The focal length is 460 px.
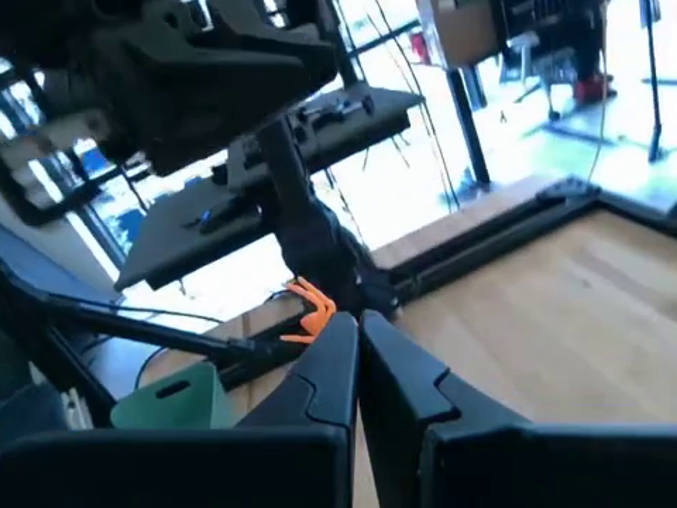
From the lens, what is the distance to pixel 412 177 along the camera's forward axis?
3.18 meters

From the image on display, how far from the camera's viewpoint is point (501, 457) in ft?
0.14

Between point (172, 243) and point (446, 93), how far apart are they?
2203 mm

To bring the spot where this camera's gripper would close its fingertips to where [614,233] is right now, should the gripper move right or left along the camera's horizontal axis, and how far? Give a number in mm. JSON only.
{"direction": "right", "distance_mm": 340}

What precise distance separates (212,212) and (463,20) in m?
1.59

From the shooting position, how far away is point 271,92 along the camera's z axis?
0.548 ft

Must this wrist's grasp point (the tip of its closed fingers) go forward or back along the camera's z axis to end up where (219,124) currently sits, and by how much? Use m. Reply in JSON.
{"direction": "forward", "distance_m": 0.072}

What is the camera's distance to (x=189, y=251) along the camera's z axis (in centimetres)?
100.3

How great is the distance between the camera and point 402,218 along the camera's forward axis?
274.9cm

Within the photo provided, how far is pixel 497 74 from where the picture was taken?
339.6 centimetres

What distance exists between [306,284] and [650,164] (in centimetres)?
227.9

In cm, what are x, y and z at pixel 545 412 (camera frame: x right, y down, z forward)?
(18.5, 14.2, 41.7)

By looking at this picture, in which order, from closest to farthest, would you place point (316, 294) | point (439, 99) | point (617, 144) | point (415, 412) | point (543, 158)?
1. point (415, 412)
2. point (316, 294)
3. point (617, 144)
4. point (543, 158)
5. point (439, 99)

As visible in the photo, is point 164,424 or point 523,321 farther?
point 164,424

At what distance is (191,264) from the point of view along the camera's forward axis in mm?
1011

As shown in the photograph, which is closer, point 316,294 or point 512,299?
point 512,299

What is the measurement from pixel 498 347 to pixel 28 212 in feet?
1.51

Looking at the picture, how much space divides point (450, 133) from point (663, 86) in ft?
4.25

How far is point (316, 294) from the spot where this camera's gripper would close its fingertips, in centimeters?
49.3

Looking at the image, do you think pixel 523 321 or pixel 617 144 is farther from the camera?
pixel 617 144

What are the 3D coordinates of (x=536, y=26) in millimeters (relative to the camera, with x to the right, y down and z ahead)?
(896, -1033, 2103)

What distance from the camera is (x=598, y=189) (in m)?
0.65

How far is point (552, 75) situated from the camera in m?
3.17

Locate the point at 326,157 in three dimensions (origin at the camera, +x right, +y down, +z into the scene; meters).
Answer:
(-0.027, -0.212, 1.004)

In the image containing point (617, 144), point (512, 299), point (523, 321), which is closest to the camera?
point (523, 321)

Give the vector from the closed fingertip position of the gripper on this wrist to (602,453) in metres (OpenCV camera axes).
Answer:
(0.015, -0.004, -0.074)

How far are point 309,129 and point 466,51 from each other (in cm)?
137.4
